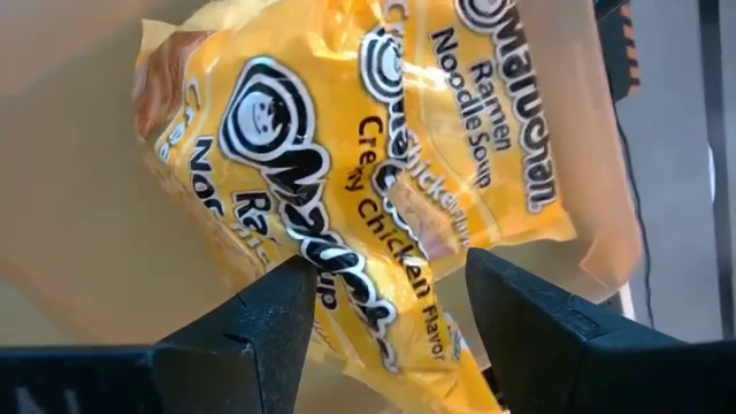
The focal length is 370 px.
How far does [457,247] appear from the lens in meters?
0.158

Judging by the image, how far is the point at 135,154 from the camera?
16.1 centimetres

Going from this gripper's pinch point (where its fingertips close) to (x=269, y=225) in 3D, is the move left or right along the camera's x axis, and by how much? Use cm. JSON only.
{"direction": "left", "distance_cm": 3.6}

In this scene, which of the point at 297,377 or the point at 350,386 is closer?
the point at 297,377

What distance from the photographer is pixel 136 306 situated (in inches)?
7.24

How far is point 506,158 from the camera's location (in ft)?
0.494

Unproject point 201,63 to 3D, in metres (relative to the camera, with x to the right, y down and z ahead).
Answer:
(-0.042, -0.036, 0.095)

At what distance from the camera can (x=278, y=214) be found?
97 mm

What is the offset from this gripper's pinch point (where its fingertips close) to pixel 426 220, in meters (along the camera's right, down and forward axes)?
(0.013, -0.013, 0.039)

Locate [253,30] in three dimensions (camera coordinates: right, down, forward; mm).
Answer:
(-27, -42, 90)

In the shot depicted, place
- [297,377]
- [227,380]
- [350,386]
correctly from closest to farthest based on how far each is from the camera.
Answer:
[227,380] → [297,377] → [350,386]

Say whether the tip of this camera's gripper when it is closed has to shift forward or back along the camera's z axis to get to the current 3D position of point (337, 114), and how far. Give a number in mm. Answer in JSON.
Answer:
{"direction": "back", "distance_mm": 20}

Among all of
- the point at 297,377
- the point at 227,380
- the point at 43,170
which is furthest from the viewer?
the point at 43,170

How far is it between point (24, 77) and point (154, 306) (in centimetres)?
11.2

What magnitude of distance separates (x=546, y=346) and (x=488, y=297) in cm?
2.3

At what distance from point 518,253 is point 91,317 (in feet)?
0.710

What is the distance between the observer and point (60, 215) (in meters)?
0.161

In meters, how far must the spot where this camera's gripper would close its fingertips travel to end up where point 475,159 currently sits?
0.064

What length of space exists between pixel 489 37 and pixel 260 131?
9.7 centimetres

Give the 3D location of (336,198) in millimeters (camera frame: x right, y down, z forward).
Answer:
(-7, -2, 96)

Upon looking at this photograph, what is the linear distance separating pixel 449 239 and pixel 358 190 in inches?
2.79

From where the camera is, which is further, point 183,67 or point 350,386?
point 350,386

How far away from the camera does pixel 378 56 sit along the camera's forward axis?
0.090 meters

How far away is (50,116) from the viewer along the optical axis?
0.149 m

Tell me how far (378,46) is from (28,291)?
0.192m

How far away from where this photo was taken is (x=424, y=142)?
0.466 ft

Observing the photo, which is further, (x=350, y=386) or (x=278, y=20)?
(x=350, y=386)
